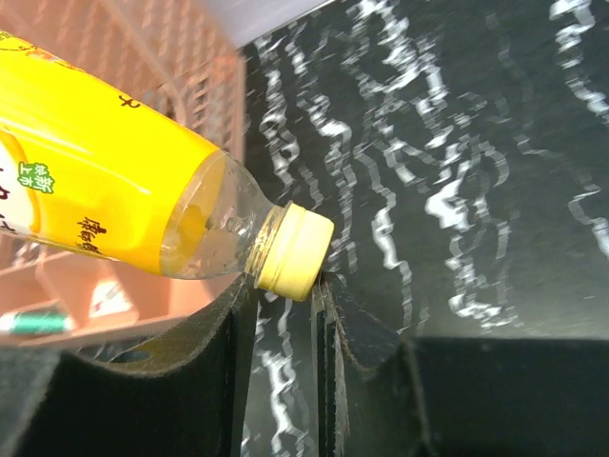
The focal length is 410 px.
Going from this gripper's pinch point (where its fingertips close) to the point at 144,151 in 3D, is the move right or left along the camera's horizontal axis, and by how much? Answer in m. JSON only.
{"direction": "left", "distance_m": 0.038}

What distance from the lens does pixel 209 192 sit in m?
0.123

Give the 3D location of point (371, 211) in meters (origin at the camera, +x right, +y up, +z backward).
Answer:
(0.056, 0.014, -0.348)

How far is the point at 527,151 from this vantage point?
0.308 metres

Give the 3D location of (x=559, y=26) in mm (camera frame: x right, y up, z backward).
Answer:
(209, 165, -334)

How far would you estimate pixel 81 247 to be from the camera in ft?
0.411

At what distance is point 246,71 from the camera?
489mm

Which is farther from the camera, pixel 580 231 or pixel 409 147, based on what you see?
pixel 409 147

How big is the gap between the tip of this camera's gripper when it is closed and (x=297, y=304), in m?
0.203

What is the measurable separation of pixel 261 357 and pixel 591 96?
12.81 inches

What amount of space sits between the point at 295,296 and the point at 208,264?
0.096 ft

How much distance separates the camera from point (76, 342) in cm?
41.4

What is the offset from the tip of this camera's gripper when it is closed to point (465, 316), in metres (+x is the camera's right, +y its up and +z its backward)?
(0.120, -0.043, -0.137)

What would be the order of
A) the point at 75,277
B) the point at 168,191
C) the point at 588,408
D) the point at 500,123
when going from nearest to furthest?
1. the point at 588,408
2. the point at 168,191
3. the point at 500,123
4. the point at 75,277

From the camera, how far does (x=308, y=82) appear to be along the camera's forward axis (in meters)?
0.436

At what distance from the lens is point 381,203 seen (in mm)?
347

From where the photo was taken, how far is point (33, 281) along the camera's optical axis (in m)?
0.421

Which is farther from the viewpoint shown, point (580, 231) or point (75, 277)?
point (75, 277)

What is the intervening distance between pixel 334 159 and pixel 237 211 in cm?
26.8

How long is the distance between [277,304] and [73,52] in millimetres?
299

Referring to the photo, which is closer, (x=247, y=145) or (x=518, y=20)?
(x=518, y=20)

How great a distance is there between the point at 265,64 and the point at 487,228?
12.46 inches

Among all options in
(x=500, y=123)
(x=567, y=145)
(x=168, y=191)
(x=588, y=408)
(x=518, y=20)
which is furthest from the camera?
(x=518, y=20)

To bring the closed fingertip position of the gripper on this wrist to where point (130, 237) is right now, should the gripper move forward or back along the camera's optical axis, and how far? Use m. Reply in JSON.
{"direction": "back", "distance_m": 0.029}

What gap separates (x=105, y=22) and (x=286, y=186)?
0.240 meters

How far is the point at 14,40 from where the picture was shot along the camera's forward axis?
4.87 inches

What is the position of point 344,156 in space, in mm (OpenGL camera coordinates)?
(37, 66, -381)
